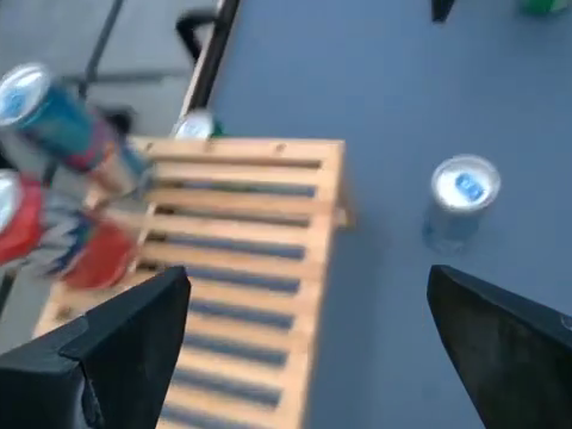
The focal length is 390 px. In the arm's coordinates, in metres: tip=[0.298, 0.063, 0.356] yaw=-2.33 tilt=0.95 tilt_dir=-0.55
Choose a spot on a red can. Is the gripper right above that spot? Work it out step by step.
Red can: pixel (19, 232)
Going straight down, the gripper lands at: (381, 412)
Error right in the image ≈ -0.192 m
Error up in the image ≈ 0.079 m
Image right, in the arm's axes = (cos(yaw), sin(yaw)) = (cos(-2.33), sin(-2.33)) = (-0.688, -0.725)
Image up, in the arm's axes = (-sin(yaw), cos(yaw)) = (0.725, -0.688)
Move = error right · image right + error up · image up = -0.192 · (-0.688, -0.725) + 0.079 · (0.725, -0.688) = (0.189, 0.085) m
Target = tip + move = (0.298, 0.063) + (0.189, 0.085) = (0.487, 0.148) m
Distance to move = √(0.189² + 0.085²) = 0.207 m
Lined up (within 0.02 m)? 0.207 ≥ 0.02, so no
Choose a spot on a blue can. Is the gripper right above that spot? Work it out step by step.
Blue can: pixel (61, 119)
Going straight down, the gripper lands at: (381, 412)
Error right in the image ≈ -0.181 m
Error up in the image ≈ 0.165 m
Image right, in the arm's axes = (cos(yaw), sin(yaw)) = (cos(-2.33), sin(-2.33)) = (-0.688, -0.725)
Image up, in the arm's axes = (-sin(yaw), cos(yaw)) = (0.725, -0.688)
Move = error right · image right + error up · image up = -0.181 · (-0.688, -0.725) + 0.165 · (0.725, -0.688) = (0.244, 0.018) m
Target = tip + move = (0.298, 0.063) + (0.244, 0.018) = (0.542, 0.081) m
Distance to move = √(0.244² + 0.018²) = 0.245 m
Lined up (within 0.02 m)? 0.245 ≥ 0.02, so no
